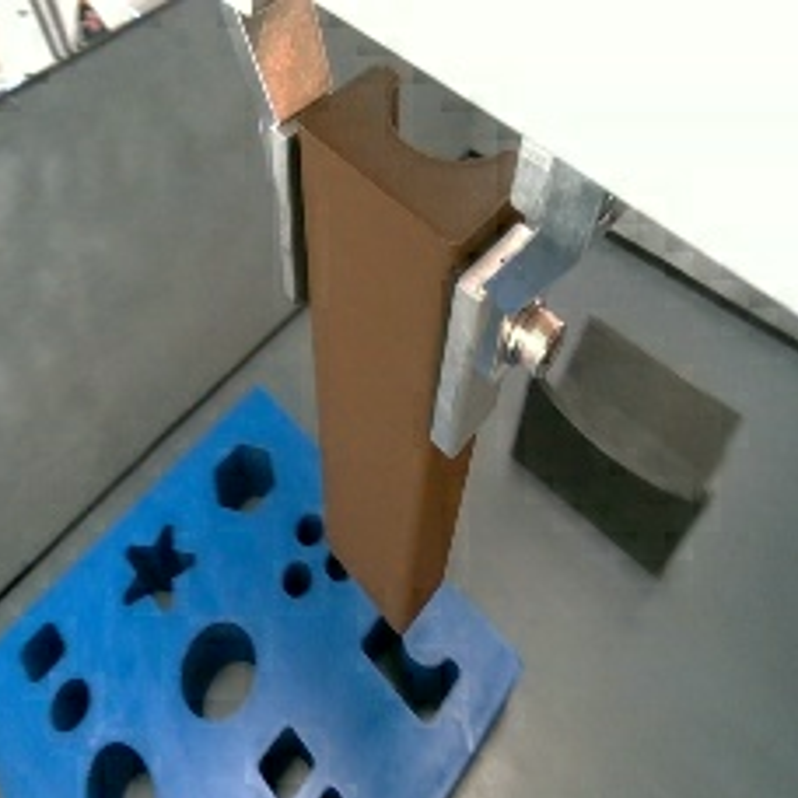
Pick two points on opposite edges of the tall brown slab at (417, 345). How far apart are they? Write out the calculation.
Physical span: about 13.7 cm
Edges: (406, 150), (432, 593)
Span in the image = sqrt((432 - 406)^2 + (593 - 150)^2) = 444 px
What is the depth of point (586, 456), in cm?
36.5
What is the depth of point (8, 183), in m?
0.382
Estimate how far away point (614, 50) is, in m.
0.071
